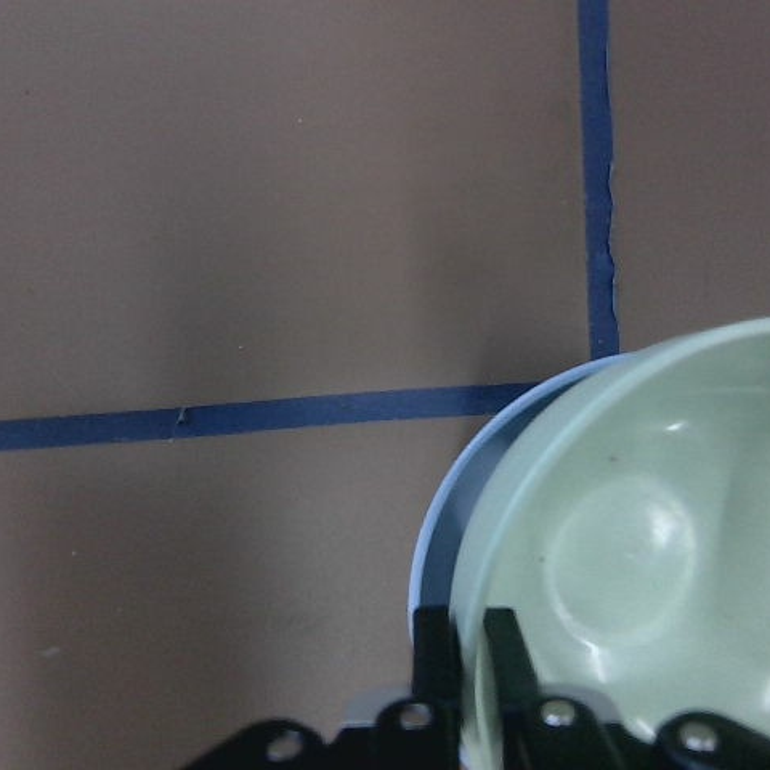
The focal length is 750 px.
Operator: Give the up/down error between the gripper's forward axis and the green bowl at (697, 530), measured in the wrist camera view. Give it in centimeters.
Robot: Looks like 1.8 centimetres up.
Operator: Relative to my gripper, is the green bowl at (697, 530) on the left or the right?
Robot: Right for the green bowl at (697, 530).
Operator: What is the depth gap between the gripper fingertips and the green bowl at (697, 530), along the approach direction only, in centimeters?
Robot: Something like 3.1 centimetres.
